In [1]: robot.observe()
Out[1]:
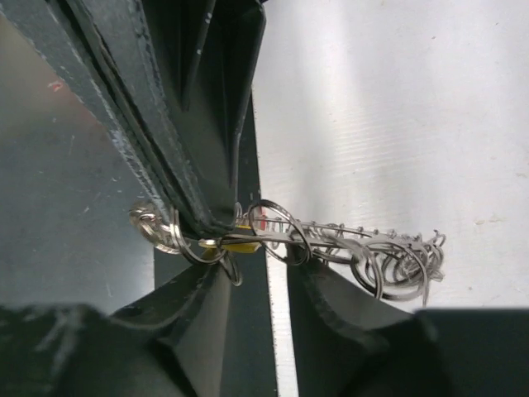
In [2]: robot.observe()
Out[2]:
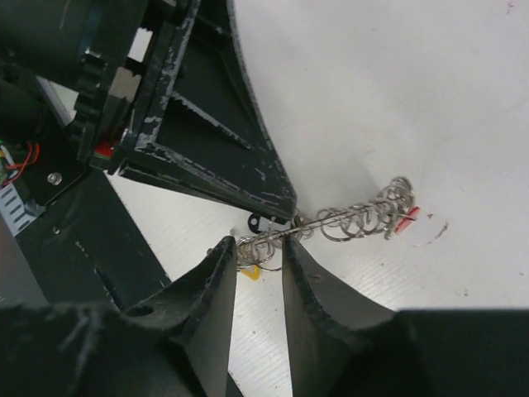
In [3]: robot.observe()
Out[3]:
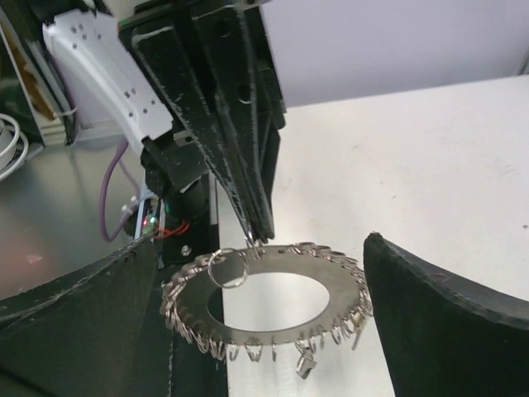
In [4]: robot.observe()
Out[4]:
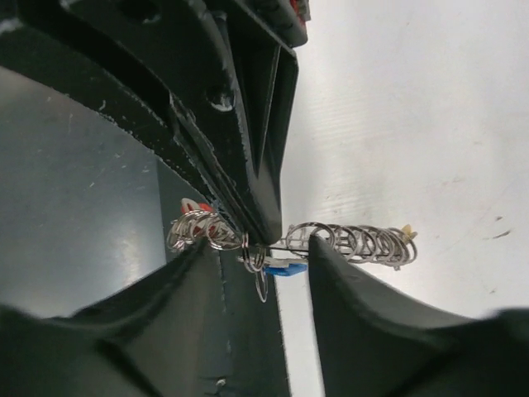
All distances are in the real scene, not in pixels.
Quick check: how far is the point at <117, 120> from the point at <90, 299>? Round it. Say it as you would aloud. forty centimetres
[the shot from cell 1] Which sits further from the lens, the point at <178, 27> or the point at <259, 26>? the point at <259, 26>
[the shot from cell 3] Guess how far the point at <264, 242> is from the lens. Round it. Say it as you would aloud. twenty-two centimetres
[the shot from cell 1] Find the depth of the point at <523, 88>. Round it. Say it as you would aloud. thirty-one centimetres
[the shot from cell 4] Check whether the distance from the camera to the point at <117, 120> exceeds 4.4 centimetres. yes
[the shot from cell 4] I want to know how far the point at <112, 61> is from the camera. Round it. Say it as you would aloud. nine centimetres
